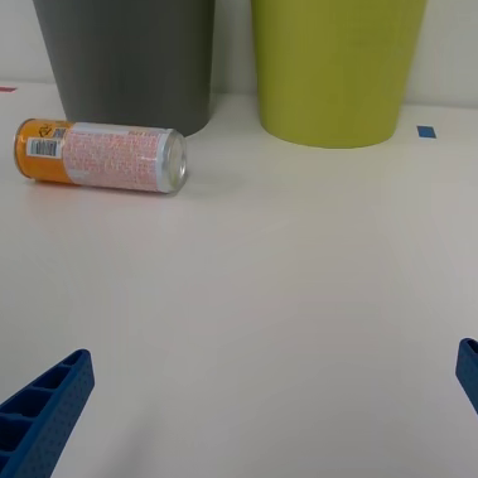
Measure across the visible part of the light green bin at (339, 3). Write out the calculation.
Actual size: about 16.7 cm
Opposite edges: (252, 17), (421, 17)
Size in the image = 421 - 252 = 169 px
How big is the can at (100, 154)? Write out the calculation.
Actual size: about 13.9 cm
Opposite edges: (15, 148), (186, 162)
Size in the image = sqrt((186 - 15)^2 + (162 - 148)^2) = 172 px
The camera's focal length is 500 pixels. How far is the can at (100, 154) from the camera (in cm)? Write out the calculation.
Distance from the camera = focal length * actual size / size in the image = 500 * 13.9 / 172 = 40.4 cm
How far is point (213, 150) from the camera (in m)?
0.51
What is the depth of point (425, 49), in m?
0.63
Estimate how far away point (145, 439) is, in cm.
21.9
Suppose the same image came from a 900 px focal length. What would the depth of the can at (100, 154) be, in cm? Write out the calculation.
Distance from the camera = focal length * actual size / size in the image = 900 * 13.9 / 172 = 72.7 cm
